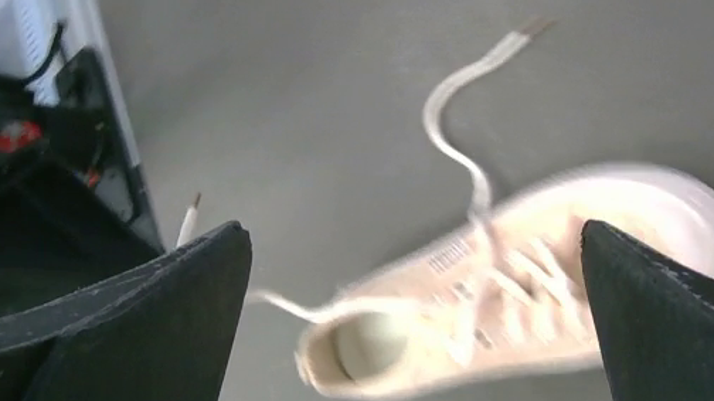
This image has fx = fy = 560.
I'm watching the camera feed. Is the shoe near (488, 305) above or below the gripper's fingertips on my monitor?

below

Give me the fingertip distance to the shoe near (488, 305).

approximately 0.154m

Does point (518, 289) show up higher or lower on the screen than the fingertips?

lower

